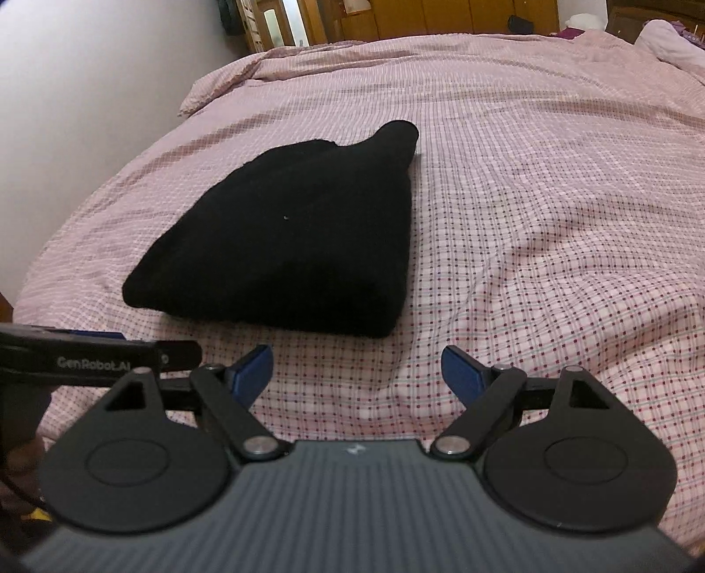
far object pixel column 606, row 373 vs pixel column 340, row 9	pixel column 340, row 9
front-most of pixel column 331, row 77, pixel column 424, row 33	pixel column 331, row 77
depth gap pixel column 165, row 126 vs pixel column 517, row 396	6.0 feet
